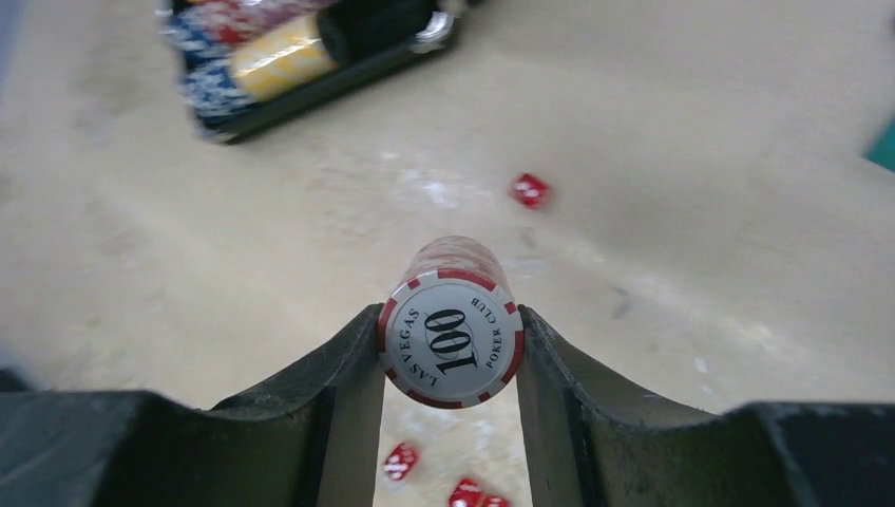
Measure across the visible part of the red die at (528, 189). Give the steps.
Actual span ≈ 2.3 cm
Edges: (515, 179), (544, 202)
Span in pixels = sqrt((544 - 515)^2 + (202 - 179)^2) = 37 px
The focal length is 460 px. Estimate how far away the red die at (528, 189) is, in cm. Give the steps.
Distance from the camera = focal length * actual span / span in pixels = 460 * 2.3 / 37 = 28.6 cm
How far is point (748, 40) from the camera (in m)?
0.252
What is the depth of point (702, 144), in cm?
26.1
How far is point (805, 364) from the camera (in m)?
0.248
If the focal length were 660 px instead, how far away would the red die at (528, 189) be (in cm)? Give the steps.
Distance from the camera = focal length * actual span / span in pixels = 660 * 2.3 / 37 = 41.0 cm
